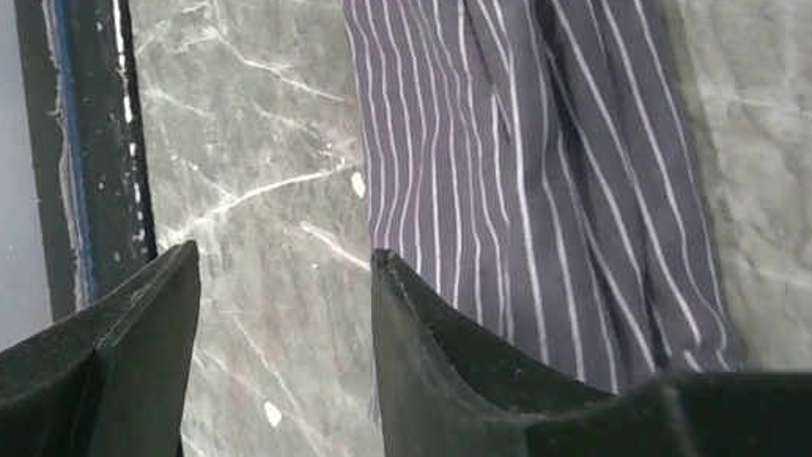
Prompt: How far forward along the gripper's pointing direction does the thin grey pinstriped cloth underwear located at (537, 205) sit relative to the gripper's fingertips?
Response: about 27 mm

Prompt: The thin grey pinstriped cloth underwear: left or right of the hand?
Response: right

